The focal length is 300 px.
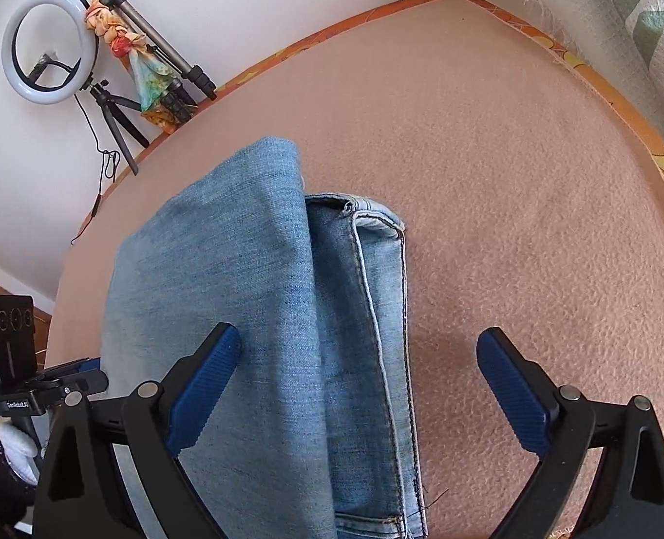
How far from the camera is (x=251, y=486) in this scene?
0.306 feet

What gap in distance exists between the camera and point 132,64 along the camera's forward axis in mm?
295

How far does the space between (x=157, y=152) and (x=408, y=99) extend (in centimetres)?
46.8

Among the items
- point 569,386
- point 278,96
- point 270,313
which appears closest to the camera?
point 569,386

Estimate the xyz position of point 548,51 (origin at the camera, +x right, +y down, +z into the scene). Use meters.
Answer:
(0.180, -0.181, 0.151)

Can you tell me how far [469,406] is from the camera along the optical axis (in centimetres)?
10.4

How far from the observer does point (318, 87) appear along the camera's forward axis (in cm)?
27.0

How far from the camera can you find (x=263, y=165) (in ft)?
0.376

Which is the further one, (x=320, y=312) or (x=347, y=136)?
(x=347, y=136)

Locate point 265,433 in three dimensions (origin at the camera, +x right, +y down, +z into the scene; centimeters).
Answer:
(-2.5, 5.9, 9.5)

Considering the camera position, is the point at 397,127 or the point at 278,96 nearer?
the point at 397,127

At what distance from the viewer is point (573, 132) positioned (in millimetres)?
122

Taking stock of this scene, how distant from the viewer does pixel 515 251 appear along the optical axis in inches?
4.72

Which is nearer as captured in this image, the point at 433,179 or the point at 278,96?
the point at 433,179

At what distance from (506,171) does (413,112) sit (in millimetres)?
88

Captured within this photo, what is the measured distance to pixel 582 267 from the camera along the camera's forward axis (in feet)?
0.328

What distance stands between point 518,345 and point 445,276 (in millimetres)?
47

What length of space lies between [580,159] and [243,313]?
18.9cm

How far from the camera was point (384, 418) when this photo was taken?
3.96 inches

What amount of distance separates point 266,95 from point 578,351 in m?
0.388

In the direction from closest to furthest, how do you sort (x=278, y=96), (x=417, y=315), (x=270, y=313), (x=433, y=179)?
(x=270, y=313)
(x=417, y=315)
(x=433, y=179)
(x=278, y=96)

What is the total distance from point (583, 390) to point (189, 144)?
48.1 cm

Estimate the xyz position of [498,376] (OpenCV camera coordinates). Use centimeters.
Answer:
(5.4, 3.7, 8.4)
